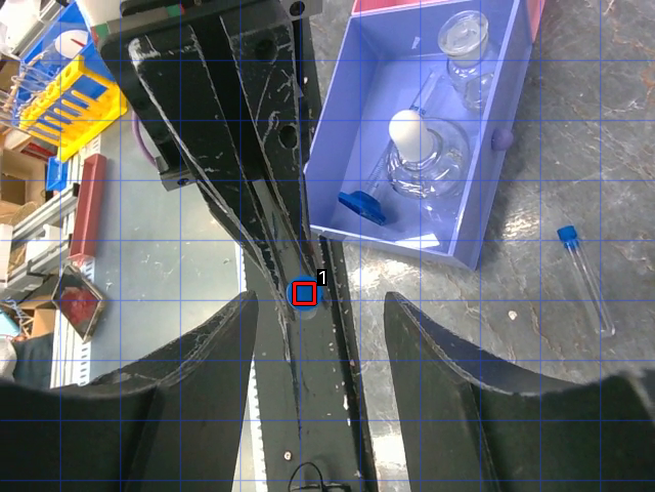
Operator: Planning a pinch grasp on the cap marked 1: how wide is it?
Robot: 0.5 inches
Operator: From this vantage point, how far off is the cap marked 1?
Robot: 5.9 inches
